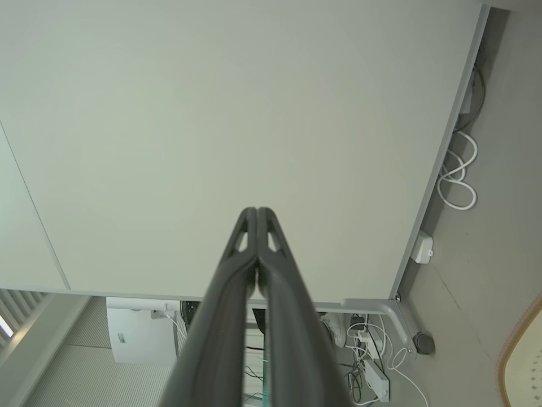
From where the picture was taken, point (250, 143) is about 0.71 meters away.
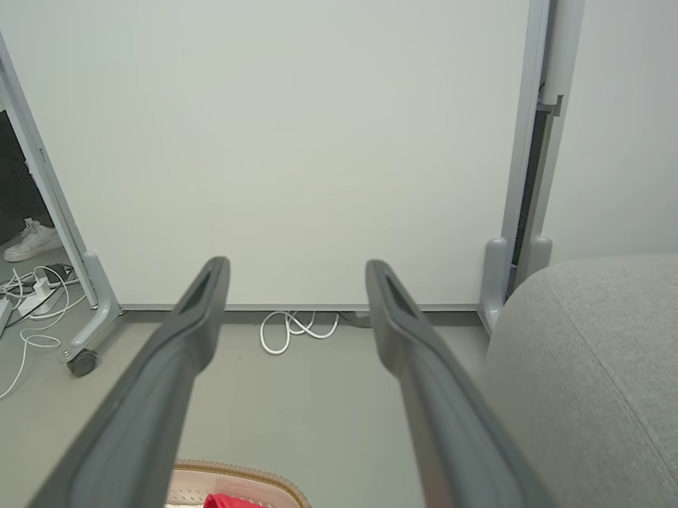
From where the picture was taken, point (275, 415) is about 0.66 meters away.
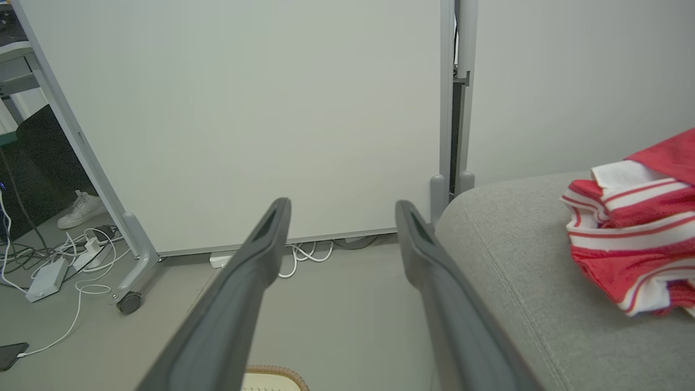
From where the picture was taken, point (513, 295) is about 0.27 meters away.
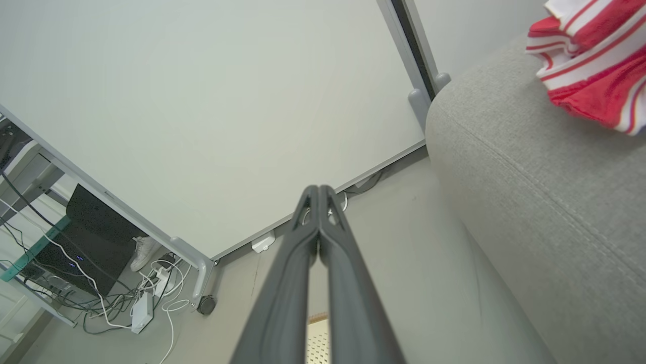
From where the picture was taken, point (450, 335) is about 0.45 meters away.
